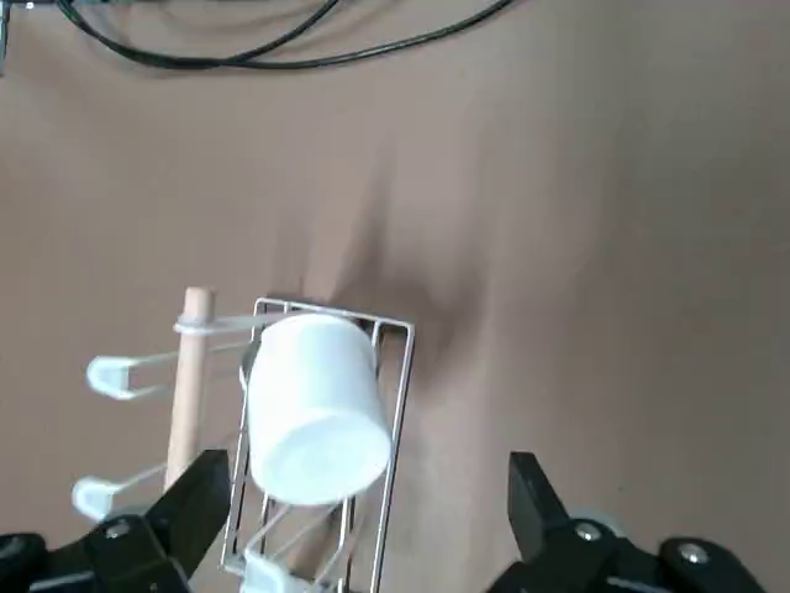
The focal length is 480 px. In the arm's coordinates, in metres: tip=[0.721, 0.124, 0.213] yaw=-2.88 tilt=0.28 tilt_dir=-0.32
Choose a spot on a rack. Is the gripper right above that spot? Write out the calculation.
Rack: pixel (398, 409)
Where the gripper would land: (457, 378)
Offset right in the image: about -0.045 m
Offset up in the image: about -0.024 m
Image right, in the arm's axes = (cos(yaw), sin(yaw)) = (cos(-2.88), sin(-2.88)) = (-0.966, -0.259)
Image up, in the arm's axes = (-sin(yaw), cos(yaw)) = (0.259, -0.966)
Move = offset right * image right + offset up * image up = -0.045 * (-0.966, -0.259) + (-0.024) * (0.259, -0.966) = (0.037, 0.035) m
New position = tip + move = (0.721, 0.124) + (0.037, 0.035) = (0.758, 0.159) m
Length of the move = sqrt(0.037^2 + 0.035^2) = 0.051 m
Lined up (within 0.02 m)? 0.051 >= 0.02, so no
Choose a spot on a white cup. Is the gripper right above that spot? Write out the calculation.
White cup: pixel (319, 414)
Where the gripper would land: (457, 378)
Offset right in the image: about -0.036 m
Offset up in the image: about 0.005 m (measured in the arm's xy plane; from this camera angle, the point appears below the landing spot)
Image right, in the arm's axes = (cos(yaw), sin(yaw)) = (cos(-2.88), sin(-2.88)) = (-0.966, -0.259)
Image up, in the arm's axes = (-sin(yaw), cos(yaw)) = (0.259, -0.966)
Move = offset right * image right + offset up * image up = -0.036 * (-0.966, -0.259) + 0.005 * (0.259, -0.966) = (0.036, 0.004) m
New position = tip + move = (0.721, 0.124) + (0.036, 0.004) = (0.757, 0.128) m
Length of the move = sqrt(0.036^2 + 0.004^2) = 0.036 m
Lined up (within 0.02 m)? 0.036 >= 0.02, so no
